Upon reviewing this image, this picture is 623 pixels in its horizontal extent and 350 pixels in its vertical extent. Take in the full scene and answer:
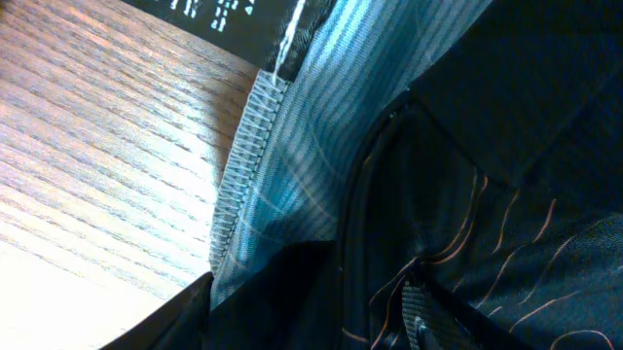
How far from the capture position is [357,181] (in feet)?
0.269

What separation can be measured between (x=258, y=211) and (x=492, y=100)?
0.066m

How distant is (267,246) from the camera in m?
0.089

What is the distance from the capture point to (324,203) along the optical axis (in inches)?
3.34

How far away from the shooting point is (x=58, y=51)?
2.90 inches

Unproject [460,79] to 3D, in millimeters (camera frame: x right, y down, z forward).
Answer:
(35, -23, 75)

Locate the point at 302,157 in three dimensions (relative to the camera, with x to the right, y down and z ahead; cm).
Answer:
(-0.3, -0.4, 7.9)

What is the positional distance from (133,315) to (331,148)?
0.092 m

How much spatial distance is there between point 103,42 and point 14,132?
38 millimetres

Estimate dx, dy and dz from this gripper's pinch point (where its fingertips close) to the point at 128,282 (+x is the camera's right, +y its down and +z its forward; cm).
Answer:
(-6.0, 0.1, 0.8)

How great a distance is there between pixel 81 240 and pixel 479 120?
0.120 m

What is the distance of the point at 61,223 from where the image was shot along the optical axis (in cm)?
9.5

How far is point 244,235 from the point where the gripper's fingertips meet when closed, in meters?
0.026

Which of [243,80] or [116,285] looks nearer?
[243,80]

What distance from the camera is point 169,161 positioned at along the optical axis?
84mm

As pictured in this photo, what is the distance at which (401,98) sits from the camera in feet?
0.251

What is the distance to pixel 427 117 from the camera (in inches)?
3.07

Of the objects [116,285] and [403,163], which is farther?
[116,285]

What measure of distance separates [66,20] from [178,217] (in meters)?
0.054

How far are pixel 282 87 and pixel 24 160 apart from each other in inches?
2.98

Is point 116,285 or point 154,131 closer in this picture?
point 154,131

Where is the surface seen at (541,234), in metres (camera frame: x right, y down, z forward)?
(0.066, 0.017, 0.090)

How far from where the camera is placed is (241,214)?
8.5cm

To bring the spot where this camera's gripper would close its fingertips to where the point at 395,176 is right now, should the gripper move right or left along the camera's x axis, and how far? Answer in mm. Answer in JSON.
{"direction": "right", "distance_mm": 22}

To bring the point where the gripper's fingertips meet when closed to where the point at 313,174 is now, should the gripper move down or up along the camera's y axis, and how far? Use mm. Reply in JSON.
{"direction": "up", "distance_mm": 34}
